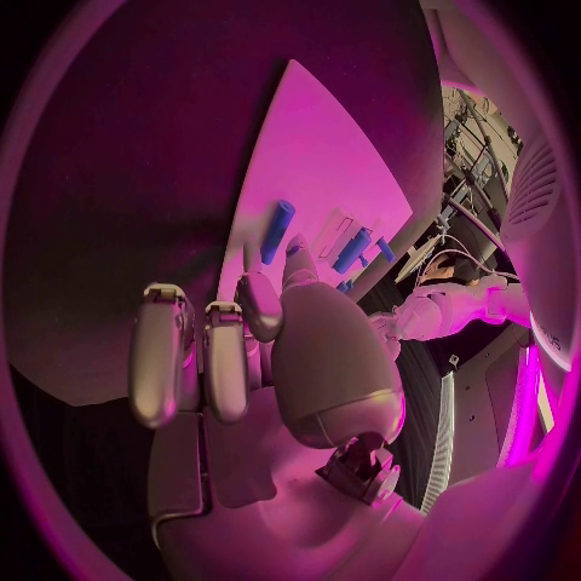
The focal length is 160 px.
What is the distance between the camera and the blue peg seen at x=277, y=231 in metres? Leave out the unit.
0.128
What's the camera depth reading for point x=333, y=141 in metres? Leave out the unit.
0.104
